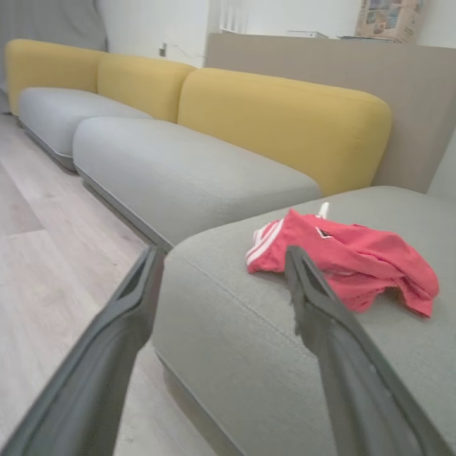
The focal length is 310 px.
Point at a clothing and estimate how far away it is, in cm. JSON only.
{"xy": [354, 259], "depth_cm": 41.7}
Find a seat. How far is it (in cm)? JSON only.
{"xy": [268, 359], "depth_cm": 42.0}
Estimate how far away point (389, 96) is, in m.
1.316
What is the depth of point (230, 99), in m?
1.605
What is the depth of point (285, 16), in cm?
195.7
